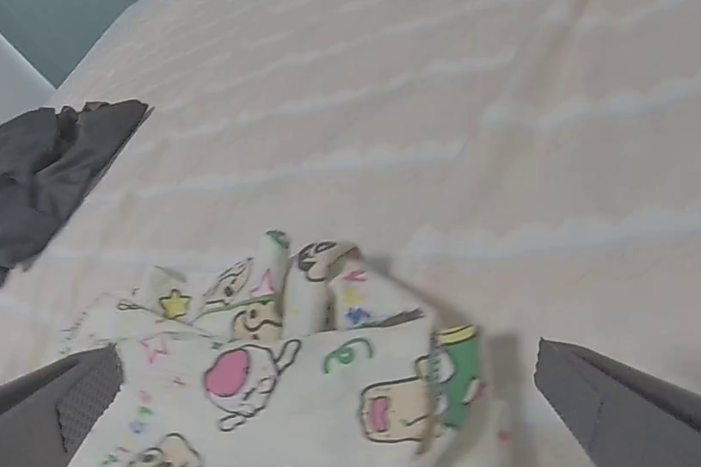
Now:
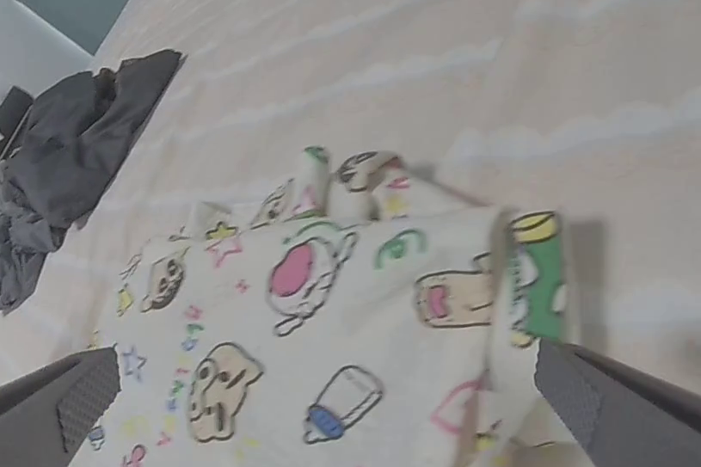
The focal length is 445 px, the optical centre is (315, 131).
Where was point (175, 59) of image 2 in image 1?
[141, 111]
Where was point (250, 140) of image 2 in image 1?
[211, 208]
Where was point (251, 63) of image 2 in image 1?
[218, 128]
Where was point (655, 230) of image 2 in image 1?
[597, 337]
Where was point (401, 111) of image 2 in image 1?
[363, 199]
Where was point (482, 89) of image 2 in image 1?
[442, 187]
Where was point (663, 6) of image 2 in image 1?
[619, 124]
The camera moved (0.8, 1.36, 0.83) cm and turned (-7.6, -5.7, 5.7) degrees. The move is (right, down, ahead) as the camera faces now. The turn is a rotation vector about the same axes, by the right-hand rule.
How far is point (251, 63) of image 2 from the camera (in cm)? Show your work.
In image 1: (218, 128)
Lens distortion: small
Without the rotation = (218, 128) rotated by (7.6, 5.7, -5.7) degrees = (260, 77)
Disparity in y = 77 - 63 = 14 px
Pixels from centre = 77 - 131 = -54 px
Depth = (focal length * move down - pixels from centre * move ahead) / disparity = (445 * 1.36 - (-54) * 0.83) / 14 = (605.2 - (-44.82)) / 14 = 650.02 / 14 = 46.4 cm
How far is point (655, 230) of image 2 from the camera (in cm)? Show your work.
In image 1: (597, 337)
Lens distortion: too large to triangulate
Depth by eye ≈ 13.9 cm
